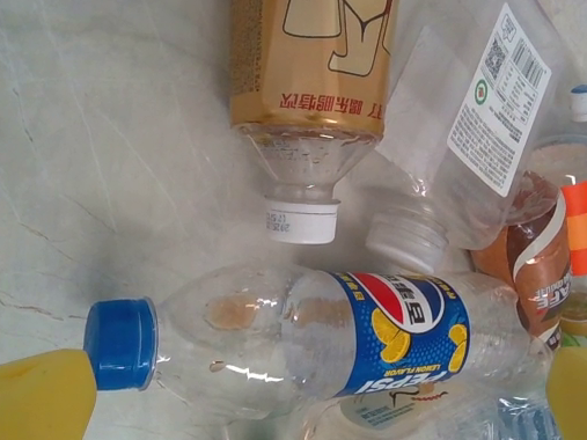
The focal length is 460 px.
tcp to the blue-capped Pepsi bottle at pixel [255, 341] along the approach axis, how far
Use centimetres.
5.7 cm

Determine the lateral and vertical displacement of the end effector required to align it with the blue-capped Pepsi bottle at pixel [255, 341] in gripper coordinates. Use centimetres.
2.3 cm left, 4.5 cm down

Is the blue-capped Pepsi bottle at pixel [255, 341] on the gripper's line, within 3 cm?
nope

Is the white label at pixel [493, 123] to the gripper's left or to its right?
right

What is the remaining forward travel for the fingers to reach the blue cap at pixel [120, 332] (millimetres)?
47 mm

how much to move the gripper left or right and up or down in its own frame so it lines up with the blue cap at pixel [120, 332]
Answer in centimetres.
6.5 cm left, 3.2 cm down

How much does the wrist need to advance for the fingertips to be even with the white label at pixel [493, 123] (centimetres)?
16.5 cm

